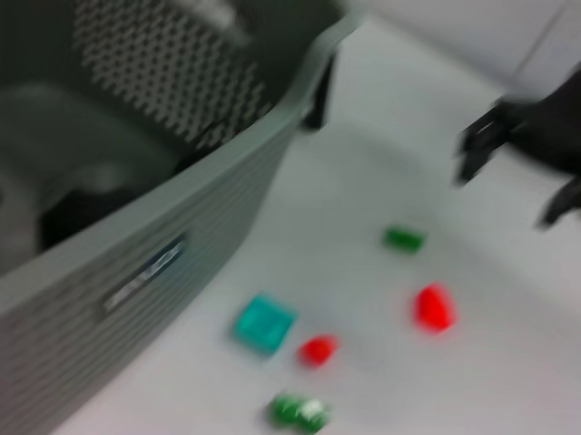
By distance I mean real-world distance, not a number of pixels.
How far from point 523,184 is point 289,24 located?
0.404 metres

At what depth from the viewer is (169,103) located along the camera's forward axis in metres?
0.432

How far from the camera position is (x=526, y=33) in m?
0.805

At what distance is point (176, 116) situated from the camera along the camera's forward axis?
1.426ft

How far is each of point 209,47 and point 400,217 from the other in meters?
0.235

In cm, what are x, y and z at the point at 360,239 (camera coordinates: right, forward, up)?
(6.5, 47.2, -1.6)

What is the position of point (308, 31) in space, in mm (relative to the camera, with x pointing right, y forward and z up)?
(14, 343, 118)

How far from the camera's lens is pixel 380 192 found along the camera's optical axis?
0.531 meters

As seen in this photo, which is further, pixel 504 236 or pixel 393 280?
pixel 504 236

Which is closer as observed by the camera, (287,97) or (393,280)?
(287,97)

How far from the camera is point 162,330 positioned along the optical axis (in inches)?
12.86

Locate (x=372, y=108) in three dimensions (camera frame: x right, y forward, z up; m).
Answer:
(0.103, 0.649, 0.133)

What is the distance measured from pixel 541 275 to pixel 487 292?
78mm

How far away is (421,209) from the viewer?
0.534 metres

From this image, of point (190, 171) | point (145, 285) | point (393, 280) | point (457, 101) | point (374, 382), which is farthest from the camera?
point (457, 101)

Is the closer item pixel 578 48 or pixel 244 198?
pixel 244 198

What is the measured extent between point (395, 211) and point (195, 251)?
273mm

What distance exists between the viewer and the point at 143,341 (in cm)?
30.6

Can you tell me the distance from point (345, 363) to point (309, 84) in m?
0.195

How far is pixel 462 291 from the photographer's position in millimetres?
468

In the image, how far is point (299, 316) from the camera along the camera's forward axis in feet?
1.283

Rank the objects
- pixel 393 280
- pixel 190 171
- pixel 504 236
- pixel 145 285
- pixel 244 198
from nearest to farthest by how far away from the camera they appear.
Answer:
pixel 190 171 < pixel 145 285 < pixel 244 198 < pixel 393 280 < pixel 504 236

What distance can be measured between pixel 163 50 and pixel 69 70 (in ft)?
0.300
